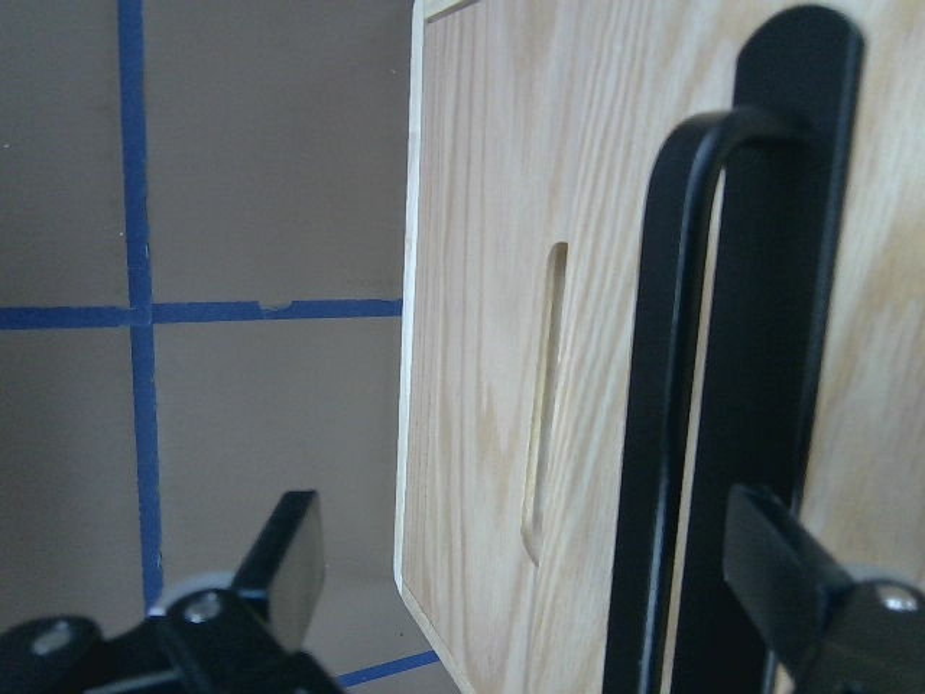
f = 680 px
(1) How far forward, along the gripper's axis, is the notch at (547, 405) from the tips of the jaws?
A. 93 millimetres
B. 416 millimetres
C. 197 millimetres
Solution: A
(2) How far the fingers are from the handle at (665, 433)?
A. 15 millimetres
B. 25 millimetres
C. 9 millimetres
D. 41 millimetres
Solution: D
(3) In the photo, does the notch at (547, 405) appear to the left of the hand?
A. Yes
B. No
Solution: B
